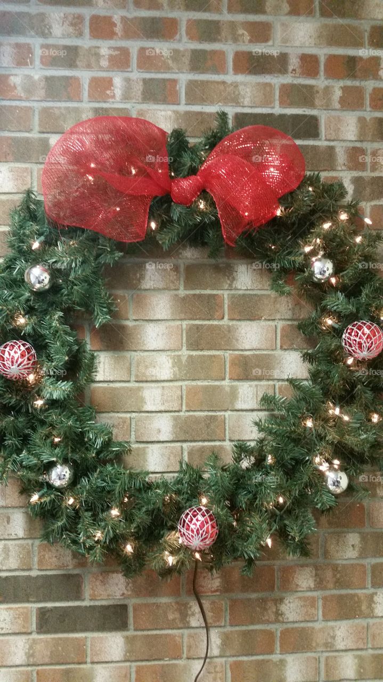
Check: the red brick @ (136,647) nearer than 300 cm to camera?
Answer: Yes
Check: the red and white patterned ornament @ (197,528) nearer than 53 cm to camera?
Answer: No
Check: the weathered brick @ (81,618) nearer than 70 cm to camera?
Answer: No
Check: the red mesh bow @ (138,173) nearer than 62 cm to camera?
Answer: No
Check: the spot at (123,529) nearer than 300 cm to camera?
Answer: Yes
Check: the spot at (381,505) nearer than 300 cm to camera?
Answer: Yes
